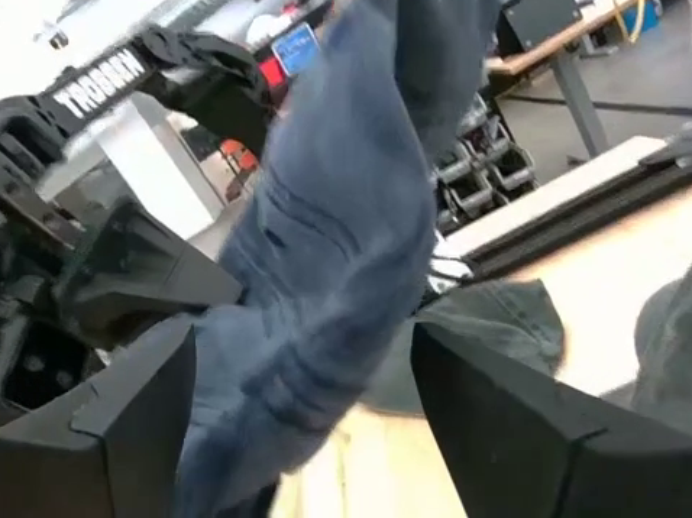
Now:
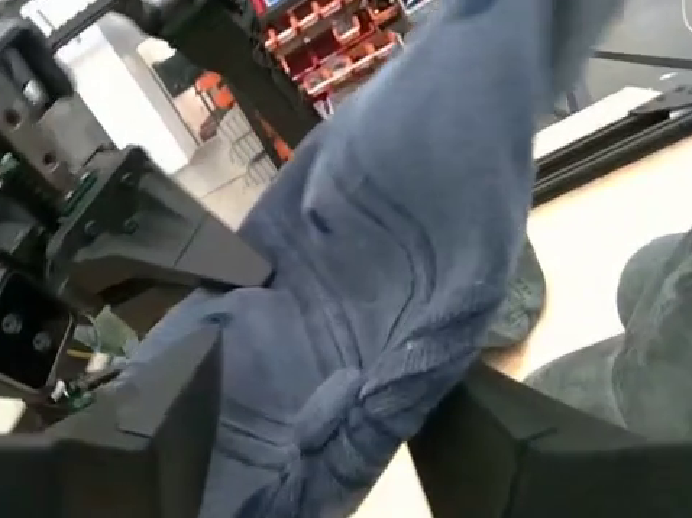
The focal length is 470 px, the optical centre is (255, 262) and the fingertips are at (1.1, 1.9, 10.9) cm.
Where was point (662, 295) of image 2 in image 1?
[666, 335]
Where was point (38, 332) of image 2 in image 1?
[59, 369]
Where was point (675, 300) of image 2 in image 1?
[677, 338]
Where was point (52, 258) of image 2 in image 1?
[60, 300]
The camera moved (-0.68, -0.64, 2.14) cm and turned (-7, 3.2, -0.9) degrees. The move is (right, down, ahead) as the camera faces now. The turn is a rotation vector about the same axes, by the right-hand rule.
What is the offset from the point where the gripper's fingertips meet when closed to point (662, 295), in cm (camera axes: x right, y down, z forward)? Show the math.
Match in image 1: (666, 335)
Lens distortion: small
Without the rotation = (666, 335) rotated by (7, -3.2, 0.9) degrees = (617, 281)
Shift in x = 617 - 662 = -45 px
Pixels from centre = 617 - 255 = 362 px
Depth = (focal length × move right - pixels from centre × move ahead) / shift = (470 × (-0.68) - 362 × 2.14) / (-45) = (-319.6 - 774.68) / (-45) = -1094.28 / (-45) = 24.3 cm
Right of the camera ≈ 21.3 cm
Down from the camera ≈ 1.8 cm
From the fingertips = (right, down, depth) - fingertips = (21.3, 1.8, 24.3) - (1.1, 1.9, 10.9) = (20.2, -0.1, 13.4) cm
Would the fingertips close on that exact spot? no
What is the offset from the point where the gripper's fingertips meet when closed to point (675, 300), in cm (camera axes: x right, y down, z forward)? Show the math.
Match in image 1: (677, 338)
Lens distortion: small
Without the rotation = (677, 338) rotated by (7, -3.2, 0.9) degrees = (626, 284)
Shift in x = 626 - 675 = -49 px
Pixels from centre = 626 - 255 = 371 px
Depth = (focal length × move right - pixels from centre × move ahead) / shift = (470 × (-0.68) - 371 × 2.14) / (-49) = (-319.6 - 793.94) / (-49) = -1113.54 / (-49) = 22.7 cm
Right of the camera ≈ 20.6 cm
Down from the camera ≈ 1.9 cm
From the fingertips = (right, down, depth) - fingertips = (20.6, 1.9, 22.7) - (1.1, 1.9, 10.9) = (19.5, 0.0, 11.8) cm
Would the fingertips close on that exact spot? no
